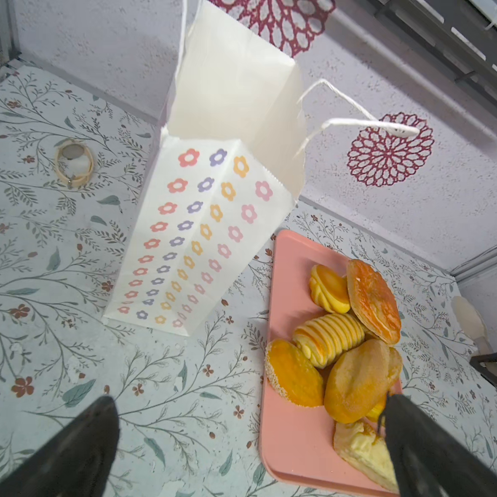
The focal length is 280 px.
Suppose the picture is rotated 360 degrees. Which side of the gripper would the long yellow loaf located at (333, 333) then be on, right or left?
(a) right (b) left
a
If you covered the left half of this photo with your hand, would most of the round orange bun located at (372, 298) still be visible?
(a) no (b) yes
b
